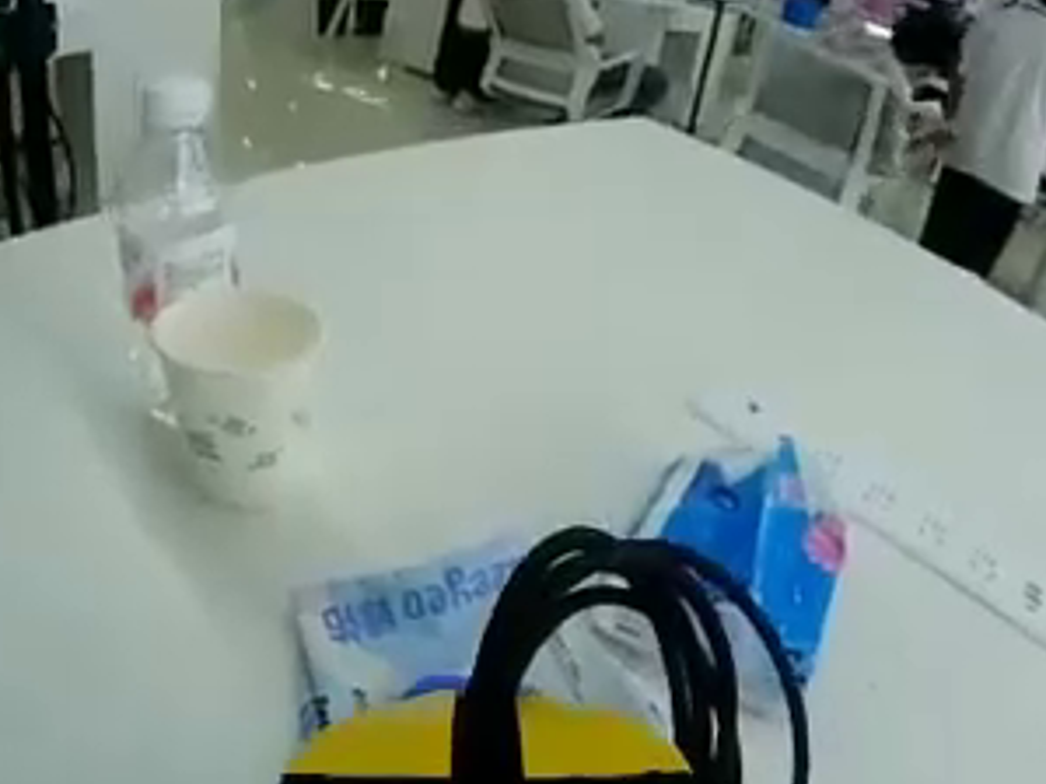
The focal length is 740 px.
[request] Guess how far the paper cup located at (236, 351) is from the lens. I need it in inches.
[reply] Roughly 12.2 inches from the viewpoint.
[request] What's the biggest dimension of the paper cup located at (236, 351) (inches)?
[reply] About 3.9 inches.
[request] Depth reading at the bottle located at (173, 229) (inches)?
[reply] 12.1 inches or so.
